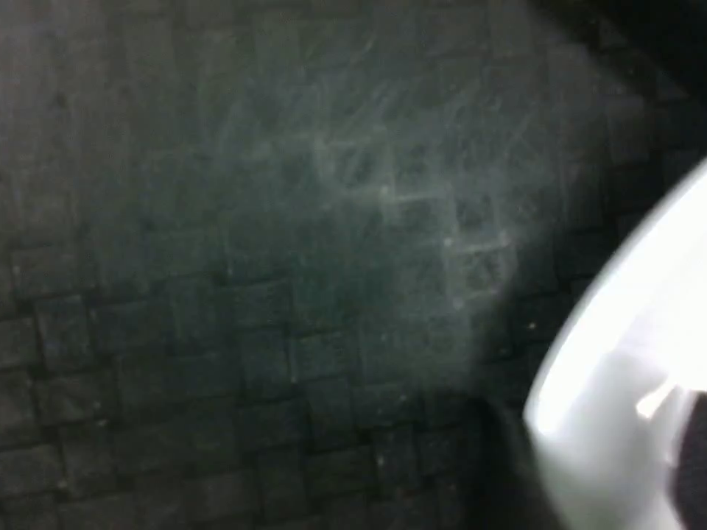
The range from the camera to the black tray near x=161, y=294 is 4.2in.
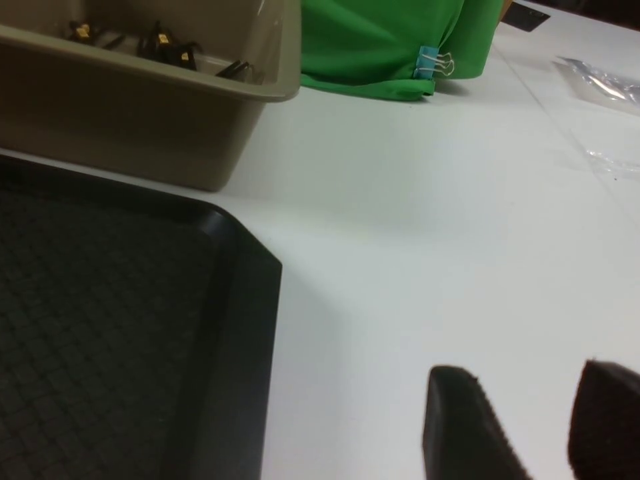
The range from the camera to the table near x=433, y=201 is 19.6in.
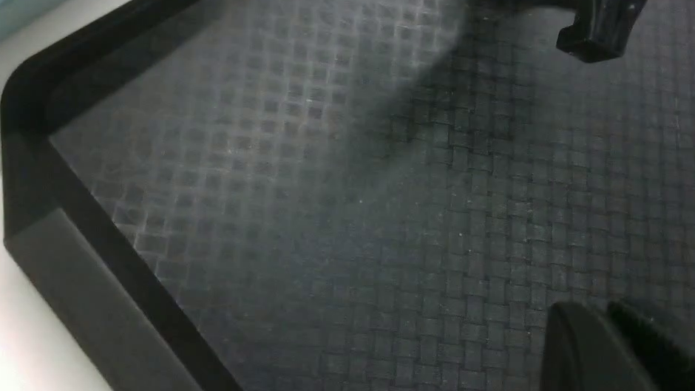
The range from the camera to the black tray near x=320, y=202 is 12.4in.
